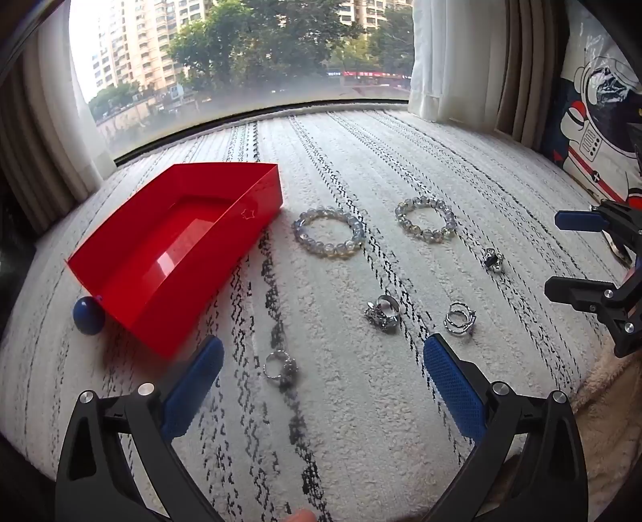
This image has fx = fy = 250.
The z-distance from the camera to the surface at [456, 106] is 519 mm.
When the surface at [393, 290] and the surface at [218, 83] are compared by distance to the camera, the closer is the surface at [393, 290].
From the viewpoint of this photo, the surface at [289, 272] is 205 mm away.
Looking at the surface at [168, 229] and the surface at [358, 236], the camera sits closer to the surface at [358, 236].
